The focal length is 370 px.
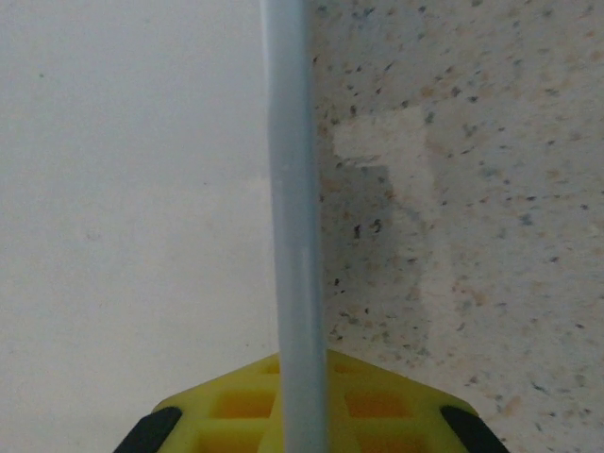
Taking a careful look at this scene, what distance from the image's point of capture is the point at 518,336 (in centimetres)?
11.7

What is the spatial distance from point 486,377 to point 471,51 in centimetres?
10.3

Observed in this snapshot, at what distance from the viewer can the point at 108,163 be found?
126mm

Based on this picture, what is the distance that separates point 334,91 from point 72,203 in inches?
3.86

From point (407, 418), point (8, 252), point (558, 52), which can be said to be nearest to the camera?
point (407, 418)

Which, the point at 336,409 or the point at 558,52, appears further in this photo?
the point at 558,52

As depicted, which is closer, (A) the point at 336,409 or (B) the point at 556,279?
(A) the point at 336,409

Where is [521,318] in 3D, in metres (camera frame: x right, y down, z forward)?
(0.069, 0.028, 0.117)

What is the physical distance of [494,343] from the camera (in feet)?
0.39

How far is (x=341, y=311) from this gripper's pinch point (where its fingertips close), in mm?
32

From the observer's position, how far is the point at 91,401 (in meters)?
0.14

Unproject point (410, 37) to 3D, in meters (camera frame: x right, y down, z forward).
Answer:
(0.033, -0.059, 0.112)

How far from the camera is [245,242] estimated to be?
4.86 inches

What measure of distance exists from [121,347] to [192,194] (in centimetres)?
6.1

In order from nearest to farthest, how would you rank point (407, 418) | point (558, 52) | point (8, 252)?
point (407, 418) → point (558, 52) → point (8, 252)

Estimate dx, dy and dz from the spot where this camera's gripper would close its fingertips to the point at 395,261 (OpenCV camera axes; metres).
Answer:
(0.028, -0.024, 0.026)

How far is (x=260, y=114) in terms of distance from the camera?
119 mm

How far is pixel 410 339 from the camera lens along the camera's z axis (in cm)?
12.1

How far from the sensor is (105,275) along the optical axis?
0.426 ft

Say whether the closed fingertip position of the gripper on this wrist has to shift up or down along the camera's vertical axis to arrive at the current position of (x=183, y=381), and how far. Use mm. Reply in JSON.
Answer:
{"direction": "down", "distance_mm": 19}

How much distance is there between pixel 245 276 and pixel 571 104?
11.4 centimetres

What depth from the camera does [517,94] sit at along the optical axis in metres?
0.11

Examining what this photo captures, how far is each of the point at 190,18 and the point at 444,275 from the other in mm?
116

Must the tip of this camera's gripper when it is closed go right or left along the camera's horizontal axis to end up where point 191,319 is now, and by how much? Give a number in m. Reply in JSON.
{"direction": "left", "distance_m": 0.040}

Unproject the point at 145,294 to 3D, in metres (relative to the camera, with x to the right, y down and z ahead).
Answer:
(-0.055, 0.023, 0.129)
